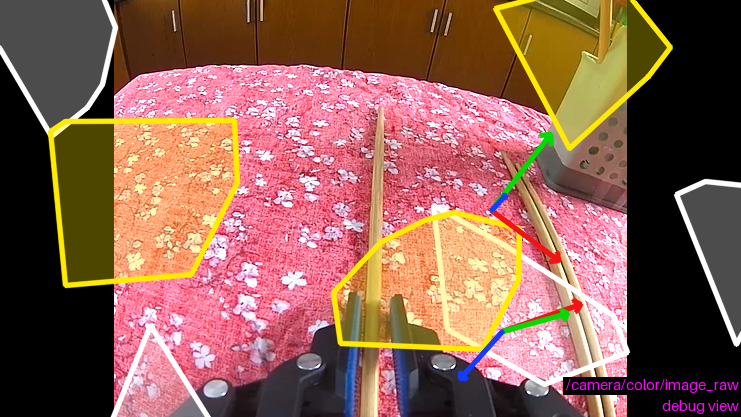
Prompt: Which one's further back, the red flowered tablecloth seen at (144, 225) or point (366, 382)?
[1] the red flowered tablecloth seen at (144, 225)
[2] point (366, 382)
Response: [1]

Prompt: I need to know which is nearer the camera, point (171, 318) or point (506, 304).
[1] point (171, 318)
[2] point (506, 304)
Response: [1]

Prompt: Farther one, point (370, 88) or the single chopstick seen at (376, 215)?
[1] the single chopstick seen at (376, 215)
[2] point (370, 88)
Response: [2]

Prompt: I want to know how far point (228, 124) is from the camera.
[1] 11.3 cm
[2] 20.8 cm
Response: [2]

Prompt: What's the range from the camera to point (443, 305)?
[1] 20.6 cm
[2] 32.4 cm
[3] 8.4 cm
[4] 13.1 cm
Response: [4]

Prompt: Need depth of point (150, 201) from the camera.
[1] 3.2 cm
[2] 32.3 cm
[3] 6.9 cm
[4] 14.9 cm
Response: [4]

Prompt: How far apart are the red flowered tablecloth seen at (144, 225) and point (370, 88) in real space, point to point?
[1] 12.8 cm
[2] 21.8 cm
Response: [2]

